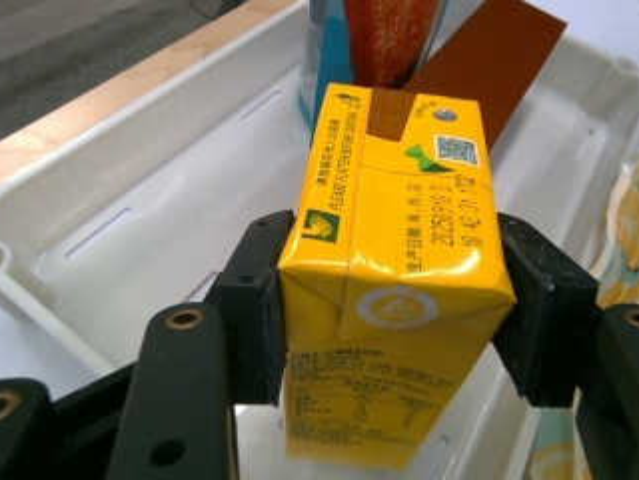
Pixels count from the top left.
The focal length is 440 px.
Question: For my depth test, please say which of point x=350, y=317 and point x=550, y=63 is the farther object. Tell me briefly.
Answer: Point x=550, y=63 is farther.

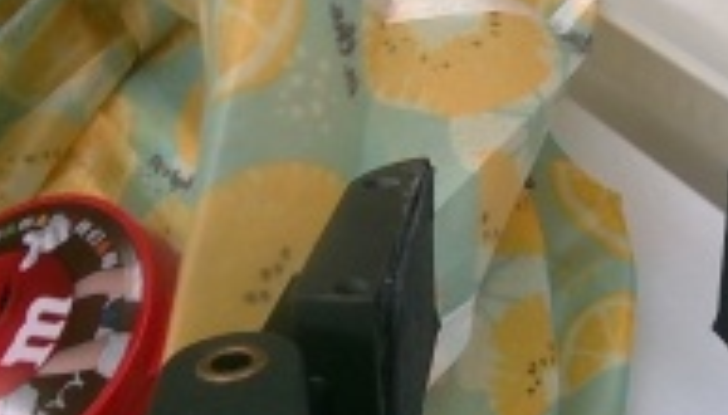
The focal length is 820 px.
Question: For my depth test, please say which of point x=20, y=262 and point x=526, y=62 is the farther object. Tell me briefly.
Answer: Point x=20, y=262 is farther.

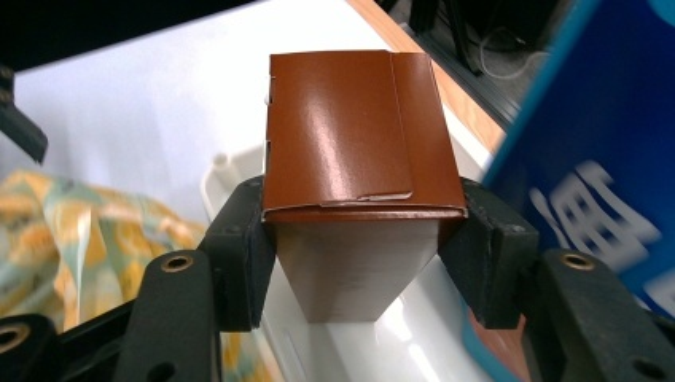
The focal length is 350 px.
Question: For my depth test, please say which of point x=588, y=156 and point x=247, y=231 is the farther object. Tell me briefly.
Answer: Point x=588, y=156 is farther.

